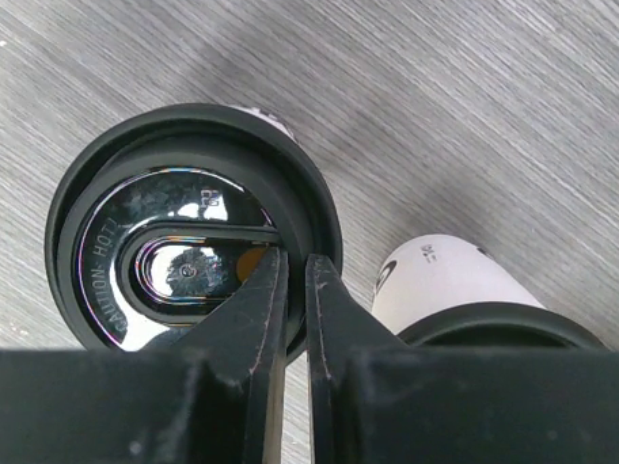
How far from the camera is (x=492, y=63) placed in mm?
240

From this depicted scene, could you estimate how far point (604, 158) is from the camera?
0.251m

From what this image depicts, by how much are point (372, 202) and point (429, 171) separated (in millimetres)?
32

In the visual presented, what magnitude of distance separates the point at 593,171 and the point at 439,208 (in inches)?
2.96

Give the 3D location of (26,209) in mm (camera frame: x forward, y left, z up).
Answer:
(278, 150, 12)

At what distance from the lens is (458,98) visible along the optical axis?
246mm

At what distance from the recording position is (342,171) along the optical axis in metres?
0.261

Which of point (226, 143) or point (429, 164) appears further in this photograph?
point (429, 164)

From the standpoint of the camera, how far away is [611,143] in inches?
9.79

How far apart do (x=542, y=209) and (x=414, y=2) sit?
0.386 ft

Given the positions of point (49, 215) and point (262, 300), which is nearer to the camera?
point (262, 300)

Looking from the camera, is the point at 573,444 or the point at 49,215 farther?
the point at 49,215

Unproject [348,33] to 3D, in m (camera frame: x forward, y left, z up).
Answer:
(0.239, -0.018, 0.091)

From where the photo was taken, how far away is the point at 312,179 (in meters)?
0.148

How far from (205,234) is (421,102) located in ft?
0.486

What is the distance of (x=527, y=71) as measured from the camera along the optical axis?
0.788 ft

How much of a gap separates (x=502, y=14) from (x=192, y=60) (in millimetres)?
144

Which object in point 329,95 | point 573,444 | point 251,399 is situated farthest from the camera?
point 329,95

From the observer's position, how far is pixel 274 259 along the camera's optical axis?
0.134 m

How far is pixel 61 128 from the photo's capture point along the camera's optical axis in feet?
0.861

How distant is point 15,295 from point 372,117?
219 mm

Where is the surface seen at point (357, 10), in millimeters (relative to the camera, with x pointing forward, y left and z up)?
(236, -22, 101)

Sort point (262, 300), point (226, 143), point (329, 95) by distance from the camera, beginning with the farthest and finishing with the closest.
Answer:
point (329, 95), point (226, 143), point (262, 300)
